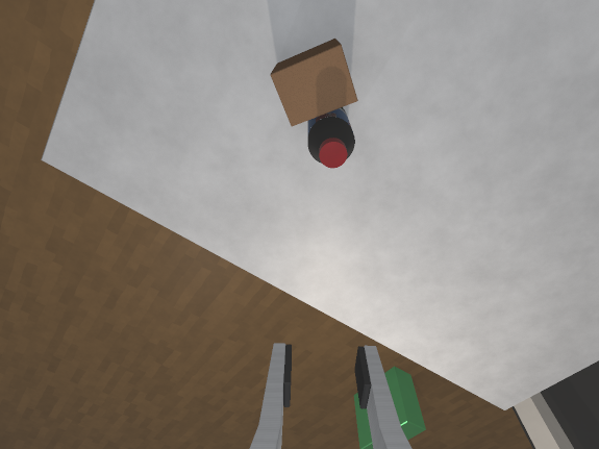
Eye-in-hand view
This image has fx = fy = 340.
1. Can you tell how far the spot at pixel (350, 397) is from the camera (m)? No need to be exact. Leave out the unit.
2.08
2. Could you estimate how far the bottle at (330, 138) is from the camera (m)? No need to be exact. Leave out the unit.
0.37
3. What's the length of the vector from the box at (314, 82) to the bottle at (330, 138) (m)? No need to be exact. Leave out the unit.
0.06
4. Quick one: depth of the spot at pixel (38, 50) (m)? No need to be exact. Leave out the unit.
1.10
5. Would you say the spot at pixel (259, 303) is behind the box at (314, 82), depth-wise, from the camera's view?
yes
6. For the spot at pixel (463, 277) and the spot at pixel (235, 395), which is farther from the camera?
spot at pixel (235, 395)
